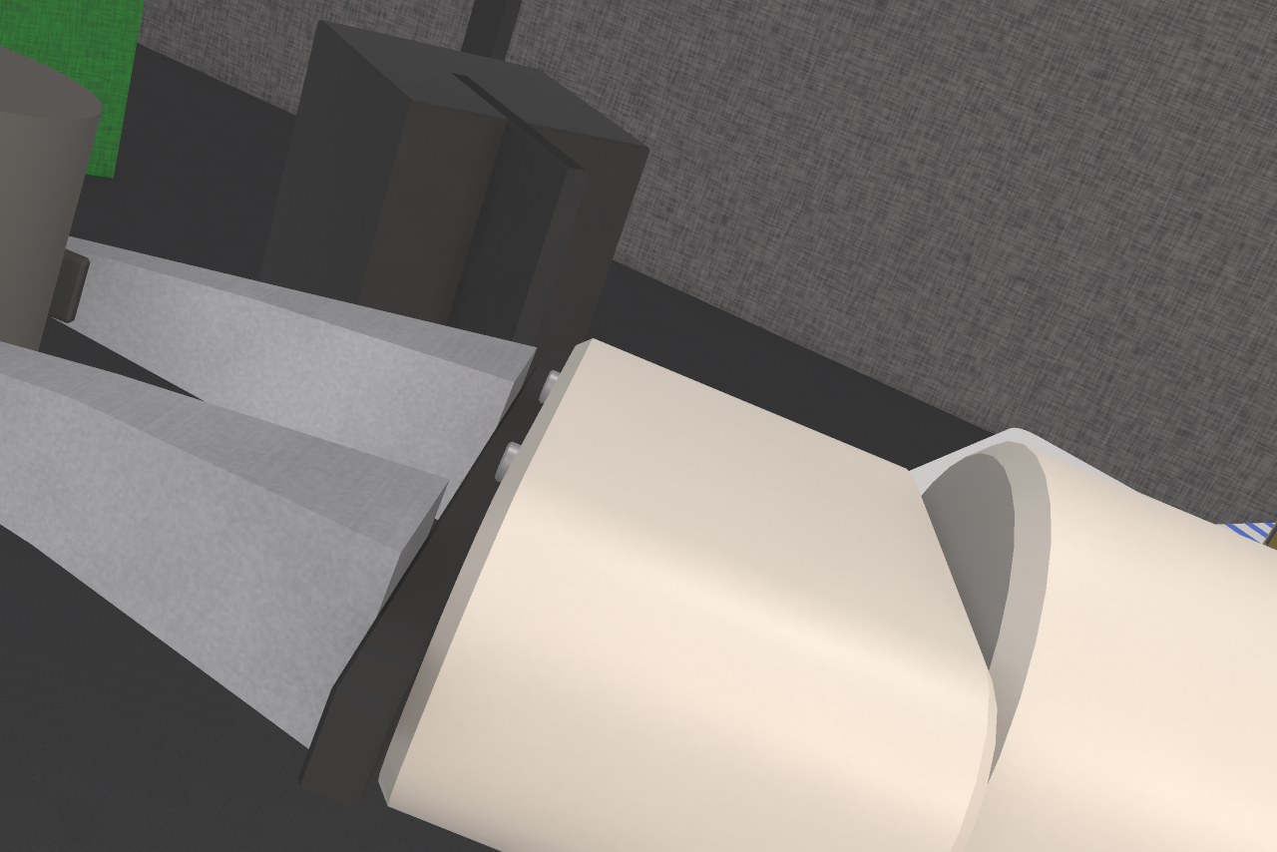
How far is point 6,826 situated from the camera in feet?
3.99

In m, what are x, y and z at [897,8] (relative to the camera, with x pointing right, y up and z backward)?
(0.601, 0.969, -2.991)

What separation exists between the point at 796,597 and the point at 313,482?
5.2 centimetres

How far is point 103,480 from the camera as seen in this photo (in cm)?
13.7

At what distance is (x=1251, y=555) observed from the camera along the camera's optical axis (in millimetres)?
161

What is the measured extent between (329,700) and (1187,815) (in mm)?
91

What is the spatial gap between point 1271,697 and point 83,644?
4.960 ft

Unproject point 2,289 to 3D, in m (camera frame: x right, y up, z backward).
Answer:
(-0.079, 0.017, -0.161)

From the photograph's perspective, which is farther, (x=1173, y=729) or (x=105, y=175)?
(x=105, y=175)

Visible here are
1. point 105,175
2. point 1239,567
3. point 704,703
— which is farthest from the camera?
point 105,175

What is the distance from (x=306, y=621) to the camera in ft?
0.43

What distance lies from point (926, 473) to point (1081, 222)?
2.66 meters

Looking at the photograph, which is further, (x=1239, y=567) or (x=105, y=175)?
(x=105, y=175)

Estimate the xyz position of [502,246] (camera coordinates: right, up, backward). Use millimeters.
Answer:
(-200, 263, -1891)

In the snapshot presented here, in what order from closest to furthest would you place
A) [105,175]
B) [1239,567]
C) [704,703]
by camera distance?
[704,703], [1239,567], [105,175]

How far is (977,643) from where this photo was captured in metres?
0.14

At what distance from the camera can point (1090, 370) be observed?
3.07 meters

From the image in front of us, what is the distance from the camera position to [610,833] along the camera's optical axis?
130 millimetres

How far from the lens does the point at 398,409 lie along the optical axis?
19.1cm

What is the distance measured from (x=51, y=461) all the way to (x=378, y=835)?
131.0cm

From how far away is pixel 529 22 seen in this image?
10.858ft

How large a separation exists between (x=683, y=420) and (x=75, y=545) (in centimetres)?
7.8
